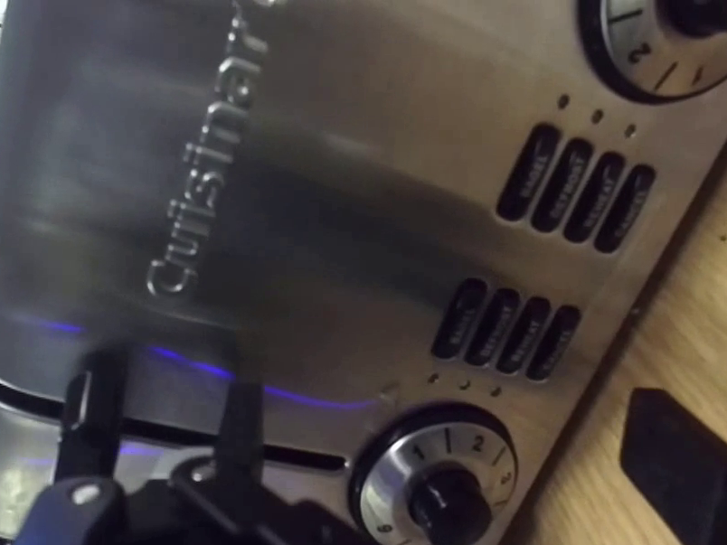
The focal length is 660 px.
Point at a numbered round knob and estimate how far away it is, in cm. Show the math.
Position in the image: (433, 486)
Endpoints: (352, 489), (516, 470)
Size in pixels = sqrt((516 - 352)^2 + (489 - 470)^2) = 165 px
Actual size: about 4.8 cm
Distance from the camera = focal length * actual size / size in pixels = 660 * 4.8 / 165 = 19.2 cm
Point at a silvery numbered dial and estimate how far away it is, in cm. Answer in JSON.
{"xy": [670, 46], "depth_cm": 13.9}
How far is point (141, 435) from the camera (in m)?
0.165
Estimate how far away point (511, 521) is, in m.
0.226
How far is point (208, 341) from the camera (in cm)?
15.6
